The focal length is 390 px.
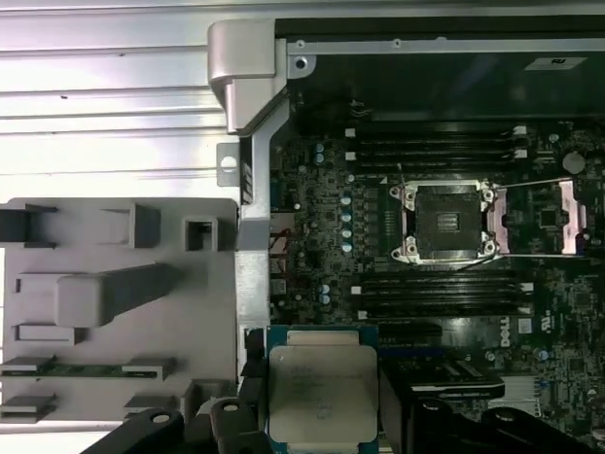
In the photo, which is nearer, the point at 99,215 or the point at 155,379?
the point at 155,379

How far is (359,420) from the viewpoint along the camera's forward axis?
146 millimetres

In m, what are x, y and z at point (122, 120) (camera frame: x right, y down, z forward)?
(-0.173, -0.102, 0.366)

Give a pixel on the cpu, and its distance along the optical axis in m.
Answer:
[321, 390], 0.146 m

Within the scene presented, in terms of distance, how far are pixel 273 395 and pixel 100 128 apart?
32.6cm

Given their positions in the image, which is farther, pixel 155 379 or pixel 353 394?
pixel 155 379

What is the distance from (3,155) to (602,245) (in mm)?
565

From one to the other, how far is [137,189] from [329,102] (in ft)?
0.65

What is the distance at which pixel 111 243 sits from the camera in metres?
0.36

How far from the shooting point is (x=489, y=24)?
19.8 cm

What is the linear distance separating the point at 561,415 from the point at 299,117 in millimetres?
354

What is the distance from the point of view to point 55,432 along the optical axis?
35.8cm

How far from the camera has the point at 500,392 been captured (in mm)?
276

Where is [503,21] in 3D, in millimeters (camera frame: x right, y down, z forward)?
(104, -106, 198)

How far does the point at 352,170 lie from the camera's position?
34.6cm

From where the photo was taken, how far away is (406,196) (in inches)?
13.44

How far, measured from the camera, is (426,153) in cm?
34.6

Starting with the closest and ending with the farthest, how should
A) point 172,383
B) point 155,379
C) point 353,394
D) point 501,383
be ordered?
point 353,394 → point 501,383 → point 155,379 → point 172,383
